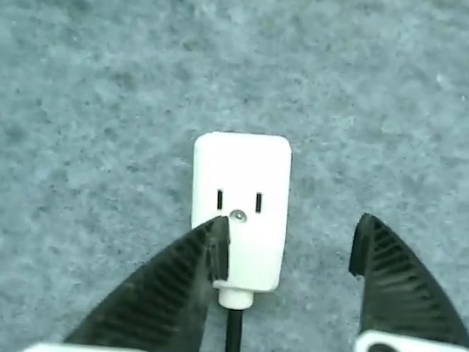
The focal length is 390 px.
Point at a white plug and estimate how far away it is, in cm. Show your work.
Pixel: (241, 169)
Opposite edges: (233, 308), (244, 134)
Size in pixels = sqrt((244 - 233)**2 + (308 - 134)**2) = 174 px
Actual size ~ 5.9 cm
Depth = focal length * actual size / size in pixels = 390 * 5.9 / 174 = 13.2 cm
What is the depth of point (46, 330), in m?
0.14
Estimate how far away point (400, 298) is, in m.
0.09
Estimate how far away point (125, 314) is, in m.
0.09
